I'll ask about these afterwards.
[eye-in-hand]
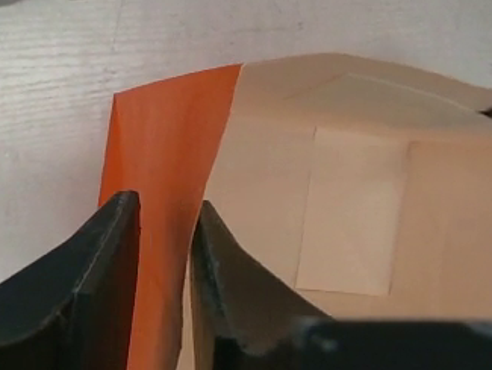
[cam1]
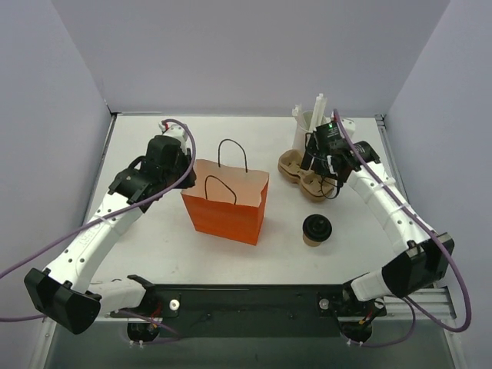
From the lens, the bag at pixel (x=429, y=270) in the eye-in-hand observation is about 40.6 centimetres away.
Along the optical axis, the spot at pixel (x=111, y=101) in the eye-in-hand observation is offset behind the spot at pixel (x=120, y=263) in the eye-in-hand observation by 25.7 centimetres.
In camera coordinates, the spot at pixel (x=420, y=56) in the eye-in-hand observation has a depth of 42.4 centimetres.
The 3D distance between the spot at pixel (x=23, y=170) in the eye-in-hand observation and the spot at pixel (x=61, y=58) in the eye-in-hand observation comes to 7.3 centimetres.
